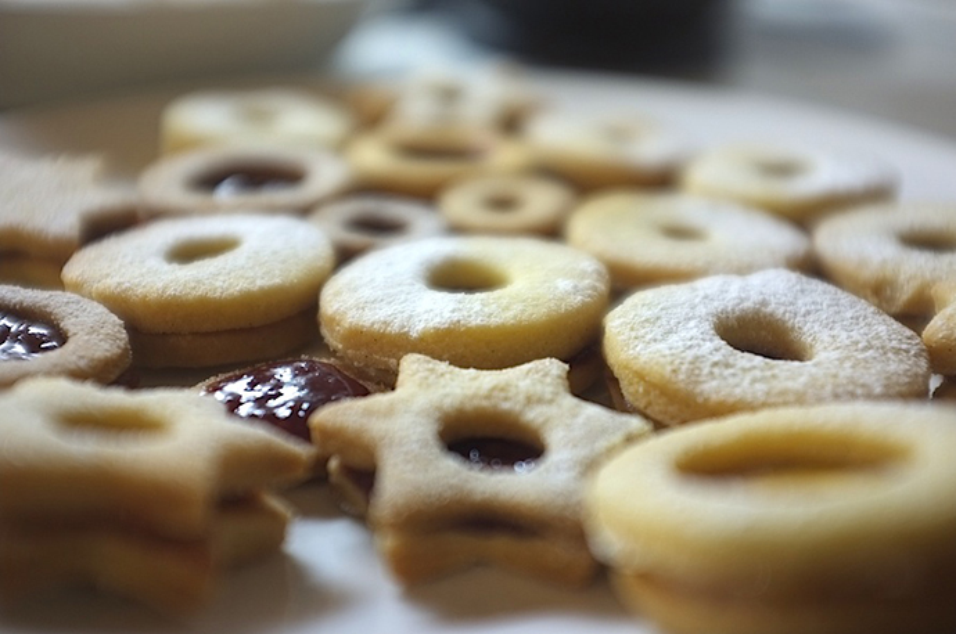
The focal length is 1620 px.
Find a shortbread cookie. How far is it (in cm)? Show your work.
Pixel: (474, 468)
Endpoints: (316, 443), (646, 432)
Span in the image = √((646 − 316)² + (443 − 432)²) = 330 px
Physical span ≈ 4.7 cm
Depth = focal length × physical span / span in the image = 1620 × 4.7 / 330 = 23.1 cm
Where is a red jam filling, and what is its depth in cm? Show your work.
Pixel: (284, 392)
Endpoints: (207, 393), (365, 388)
Span in the image = √((365 − 207)² + (393 − 388)²) = 158 px
Physical span ≈ 2.5 cm
Depth = focal length × physical span / span in the image = 1620 × 2.5 / 158 = 25.6 cm
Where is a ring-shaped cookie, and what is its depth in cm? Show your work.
Pixel: (755, 346)
Endpoints: (606, 346), (924, 349)
Span in the image = √((924 − 606)² + (349 − 346)²) = 318 px
Physical span ≈ 4.9 cm
Depth = focal length × physical span / span in the image = 1620 × 4.9 / 318 = 25.0 cm
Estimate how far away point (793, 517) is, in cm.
19.6
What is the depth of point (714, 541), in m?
0.197
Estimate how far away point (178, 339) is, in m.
0.270
